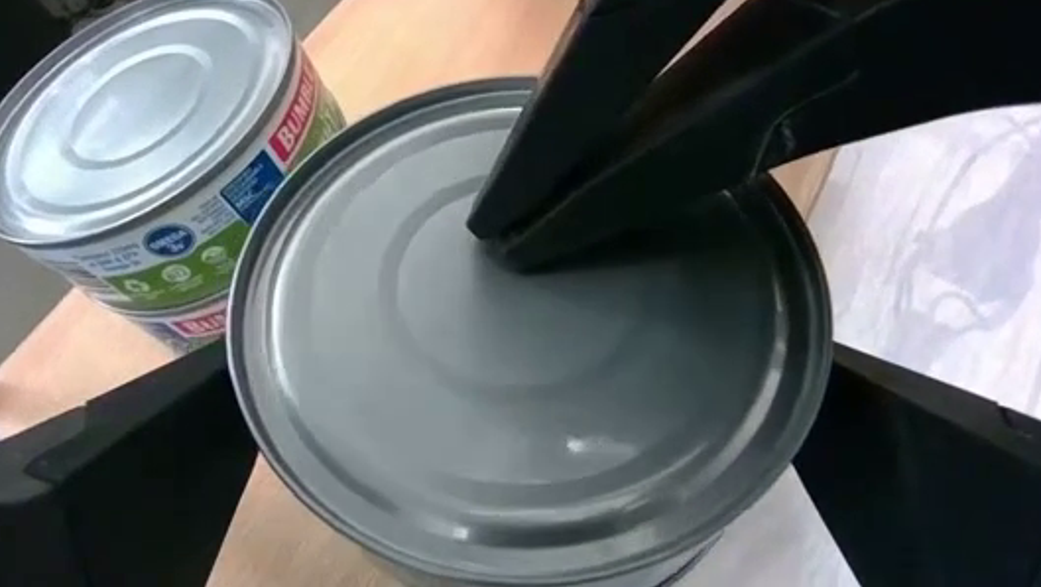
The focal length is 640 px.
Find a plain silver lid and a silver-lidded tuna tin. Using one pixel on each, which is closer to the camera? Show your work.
Plain silver lid: at (144, 99), depth ≈ 15.4 cm
Silver-lidded tuna tin: at (528, 428), depth ≈ 8.5 cm
Comparison: 8.5 < 15.4
Closer: silver-lidded tuna tin
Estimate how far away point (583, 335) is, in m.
0.090
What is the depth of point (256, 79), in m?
0.147
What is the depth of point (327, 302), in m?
0.099
